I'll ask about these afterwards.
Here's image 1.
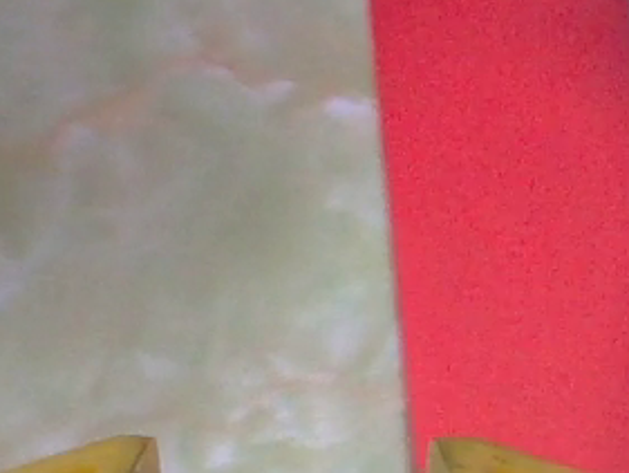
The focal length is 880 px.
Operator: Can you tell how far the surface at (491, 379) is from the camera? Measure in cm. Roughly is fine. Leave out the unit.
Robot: 23
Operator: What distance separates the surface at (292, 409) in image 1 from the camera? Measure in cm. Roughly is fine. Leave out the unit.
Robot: 20
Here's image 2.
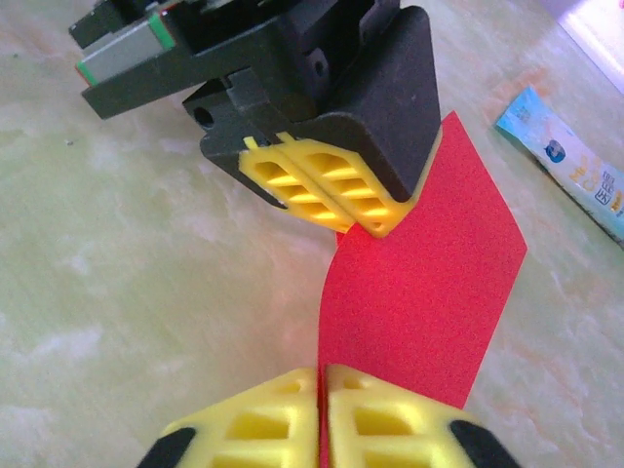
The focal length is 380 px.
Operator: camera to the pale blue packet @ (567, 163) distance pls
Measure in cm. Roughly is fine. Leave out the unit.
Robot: 28
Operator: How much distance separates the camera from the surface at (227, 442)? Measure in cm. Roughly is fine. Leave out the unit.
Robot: 6
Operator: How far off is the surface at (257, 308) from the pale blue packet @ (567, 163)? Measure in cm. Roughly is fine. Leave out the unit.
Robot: 26
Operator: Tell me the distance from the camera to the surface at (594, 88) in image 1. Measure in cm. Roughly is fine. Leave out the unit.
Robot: 26
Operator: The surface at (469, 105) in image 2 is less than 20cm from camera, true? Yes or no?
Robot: No.
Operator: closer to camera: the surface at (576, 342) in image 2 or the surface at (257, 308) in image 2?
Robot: surface at (257, 308) in image 2
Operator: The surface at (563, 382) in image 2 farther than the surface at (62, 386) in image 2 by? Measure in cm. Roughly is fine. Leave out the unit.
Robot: 9
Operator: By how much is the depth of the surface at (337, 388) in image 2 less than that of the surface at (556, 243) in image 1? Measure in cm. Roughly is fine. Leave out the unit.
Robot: 17
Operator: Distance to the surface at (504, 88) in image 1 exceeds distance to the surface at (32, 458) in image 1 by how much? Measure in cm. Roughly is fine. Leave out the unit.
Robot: 8
